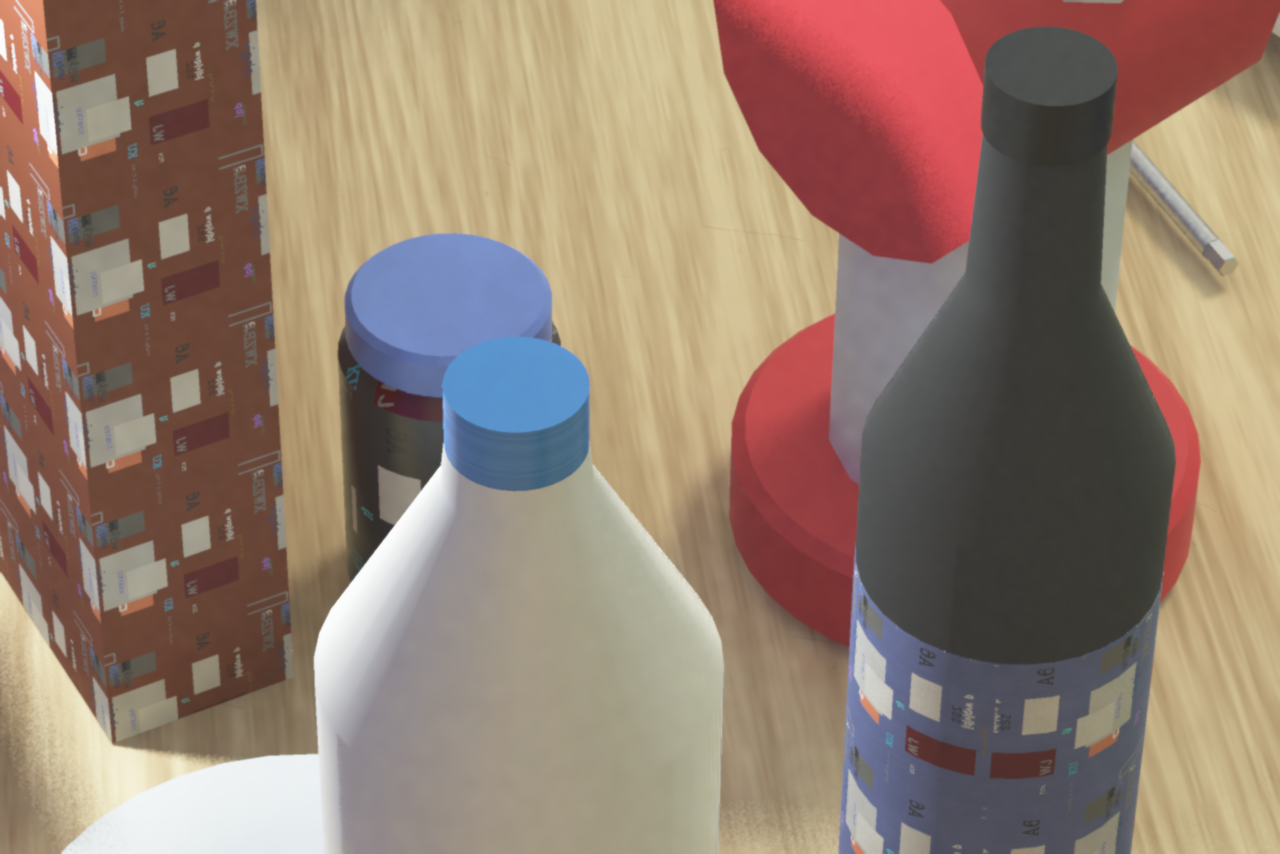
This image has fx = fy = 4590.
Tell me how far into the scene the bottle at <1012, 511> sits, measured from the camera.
~1.1 meters

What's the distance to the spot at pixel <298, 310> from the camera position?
~1.4 meters

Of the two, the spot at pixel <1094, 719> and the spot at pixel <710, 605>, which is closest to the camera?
the spot at pixel <1094, 719>

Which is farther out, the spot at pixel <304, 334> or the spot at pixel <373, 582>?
the spot at pixel <304, 334>

